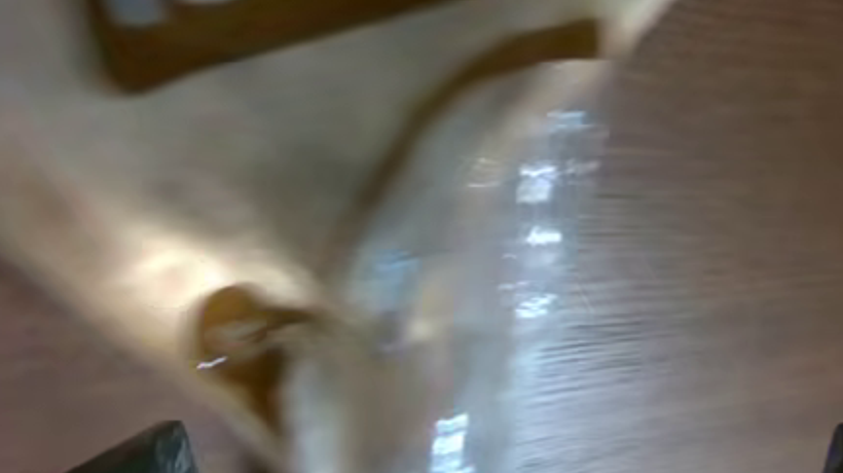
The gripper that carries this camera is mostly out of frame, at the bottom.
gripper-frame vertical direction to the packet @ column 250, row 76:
Up.
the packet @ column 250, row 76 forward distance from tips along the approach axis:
5.0 cm.
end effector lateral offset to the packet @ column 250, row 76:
5.0 cm left.
